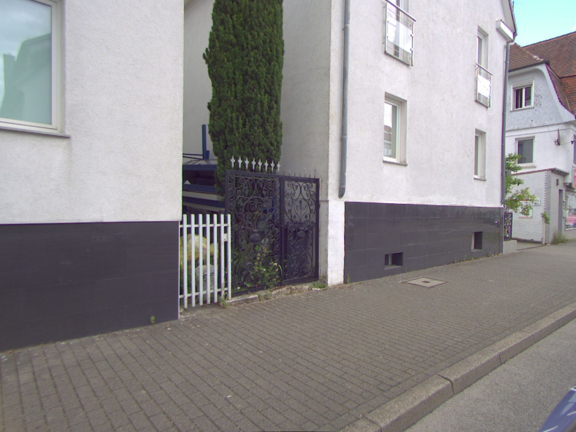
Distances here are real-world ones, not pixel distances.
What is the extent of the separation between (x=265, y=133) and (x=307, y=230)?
1.79 metres

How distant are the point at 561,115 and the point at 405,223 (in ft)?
53.3

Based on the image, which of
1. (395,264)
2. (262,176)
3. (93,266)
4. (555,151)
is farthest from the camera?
(555,151)

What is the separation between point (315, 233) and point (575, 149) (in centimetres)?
1871

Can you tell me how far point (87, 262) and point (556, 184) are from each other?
19.5 metres

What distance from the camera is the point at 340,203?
21.3 ft

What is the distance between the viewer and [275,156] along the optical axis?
7035 mm

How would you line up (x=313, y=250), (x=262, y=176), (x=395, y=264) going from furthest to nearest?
(x=395, y=264), (x=313, y=250), (x=262, y=176)

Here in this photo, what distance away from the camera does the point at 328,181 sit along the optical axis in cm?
628

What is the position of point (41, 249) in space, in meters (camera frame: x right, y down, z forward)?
(-2.34, 0.31, 3.45)

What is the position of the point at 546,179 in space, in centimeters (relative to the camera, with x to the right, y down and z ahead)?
(1217, -164, 1654)

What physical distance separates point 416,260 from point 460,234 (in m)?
2.36

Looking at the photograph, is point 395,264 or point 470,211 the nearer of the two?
point 395,264

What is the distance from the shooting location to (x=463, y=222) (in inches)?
384

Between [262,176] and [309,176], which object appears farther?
[309,176]

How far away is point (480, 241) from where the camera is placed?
10.9 m

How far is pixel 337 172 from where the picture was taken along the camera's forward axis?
6403mm

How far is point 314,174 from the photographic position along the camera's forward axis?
21.3ft

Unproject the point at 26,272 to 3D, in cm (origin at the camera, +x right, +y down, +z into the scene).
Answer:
(-244, 51, 339)

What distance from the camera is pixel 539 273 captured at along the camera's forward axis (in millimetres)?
8168

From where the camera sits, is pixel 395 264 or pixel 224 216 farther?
pixel 395 264

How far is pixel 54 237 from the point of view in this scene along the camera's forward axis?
3535 mm

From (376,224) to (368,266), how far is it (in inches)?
32.4
